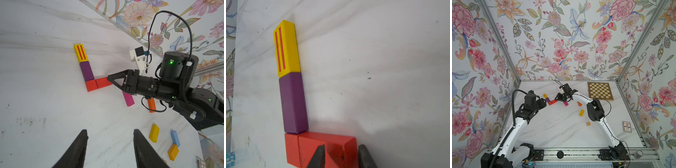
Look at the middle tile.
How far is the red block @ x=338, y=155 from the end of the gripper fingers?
Around 0.4 centimetres
